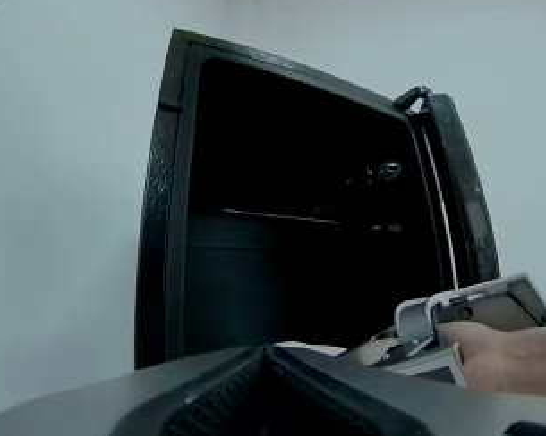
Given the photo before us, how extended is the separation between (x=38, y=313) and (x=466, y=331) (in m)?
0.632

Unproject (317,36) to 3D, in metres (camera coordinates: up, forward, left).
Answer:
(0.955, 1.252, -0.240)

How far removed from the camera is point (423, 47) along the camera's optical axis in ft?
3.472

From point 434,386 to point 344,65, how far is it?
4.539ft

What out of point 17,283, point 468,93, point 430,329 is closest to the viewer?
point 430,329

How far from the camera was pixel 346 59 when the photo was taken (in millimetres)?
1170

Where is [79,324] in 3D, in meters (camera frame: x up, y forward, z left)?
(-0.228, 0.475, 0.409)

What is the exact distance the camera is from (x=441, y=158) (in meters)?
0.367

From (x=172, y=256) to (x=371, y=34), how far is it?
57.53 inches

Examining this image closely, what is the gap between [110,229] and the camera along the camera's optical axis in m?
0.577

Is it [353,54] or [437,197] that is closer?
[437,197]

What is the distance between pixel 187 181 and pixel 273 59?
214 millimetres

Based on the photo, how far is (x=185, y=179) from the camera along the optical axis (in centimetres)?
22.8

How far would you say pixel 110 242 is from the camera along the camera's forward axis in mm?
575

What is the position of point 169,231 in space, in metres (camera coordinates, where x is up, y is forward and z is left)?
(-0.011, 0.212, 0.085)

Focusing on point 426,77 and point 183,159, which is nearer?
point 183,159

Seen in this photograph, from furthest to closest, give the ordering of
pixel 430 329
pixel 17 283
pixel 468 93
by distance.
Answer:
1. pixel 468 93
2. pixel 17 283
3. pixel 430 329

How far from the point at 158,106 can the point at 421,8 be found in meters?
1.590

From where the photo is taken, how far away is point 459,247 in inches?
12.80

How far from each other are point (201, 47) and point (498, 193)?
1.105 meters

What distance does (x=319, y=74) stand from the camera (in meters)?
0.351

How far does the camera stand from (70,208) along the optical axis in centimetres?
48.5

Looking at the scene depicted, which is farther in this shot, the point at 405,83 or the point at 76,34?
the point at 405,83
